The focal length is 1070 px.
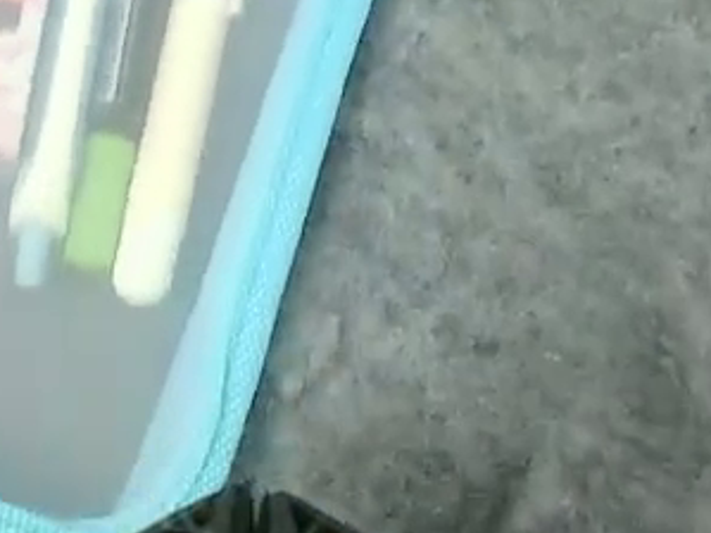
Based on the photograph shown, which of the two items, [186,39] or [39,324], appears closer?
[39,324]

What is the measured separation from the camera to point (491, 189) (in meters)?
0.238

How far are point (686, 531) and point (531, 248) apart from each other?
0.068 m

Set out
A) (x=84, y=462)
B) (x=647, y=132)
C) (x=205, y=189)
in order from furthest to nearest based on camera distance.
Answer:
(x=647, y=132)
(x=205, y=189)
(x=84, y=462)

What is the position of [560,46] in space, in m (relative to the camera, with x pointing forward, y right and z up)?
(0.255, 0.047, 0.051)

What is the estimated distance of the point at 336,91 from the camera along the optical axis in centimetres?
23.4

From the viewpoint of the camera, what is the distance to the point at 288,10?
240 millimetres

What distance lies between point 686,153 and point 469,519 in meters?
0.102

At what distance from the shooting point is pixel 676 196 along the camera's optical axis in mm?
249

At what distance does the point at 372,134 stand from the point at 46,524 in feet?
0.349

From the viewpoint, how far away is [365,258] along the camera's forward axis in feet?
0.739

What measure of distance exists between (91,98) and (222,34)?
0.106 feet

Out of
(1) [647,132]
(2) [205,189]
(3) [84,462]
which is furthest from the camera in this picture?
(1) [647,132]

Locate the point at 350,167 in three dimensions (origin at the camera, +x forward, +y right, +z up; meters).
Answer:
(0.231, -0.001, 0.021)

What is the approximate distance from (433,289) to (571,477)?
0.049m

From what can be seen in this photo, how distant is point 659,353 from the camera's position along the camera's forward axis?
0.773ft

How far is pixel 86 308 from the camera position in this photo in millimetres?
207

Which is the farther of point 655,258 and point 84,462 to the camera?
point 655,258

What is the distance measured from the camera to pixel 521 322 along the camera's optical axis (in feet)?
0.753

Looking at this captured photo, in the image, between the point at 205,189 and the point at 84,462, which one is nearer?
the point at 84,462

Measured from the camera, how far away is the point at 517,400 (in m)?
0.224

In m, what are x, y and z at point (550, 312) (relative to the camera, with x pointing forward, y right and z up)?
(0.232, 0.042, -0.010)

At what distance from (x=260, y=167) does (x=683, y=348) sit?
101 mm
